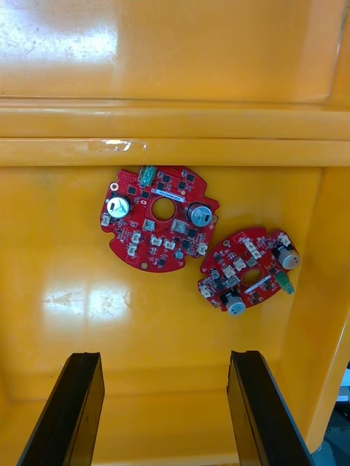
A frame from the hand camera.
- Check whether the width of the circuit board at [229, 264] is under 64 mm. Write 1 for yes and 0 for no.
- 0
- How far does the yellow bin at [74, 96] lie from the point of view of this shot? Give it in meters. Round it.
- ~0.20 m
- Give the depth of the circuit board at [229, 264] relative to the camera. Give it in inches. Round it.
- ~10 in
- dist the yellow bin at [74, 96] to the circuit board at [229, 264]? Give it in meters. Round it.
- ~0.18 m
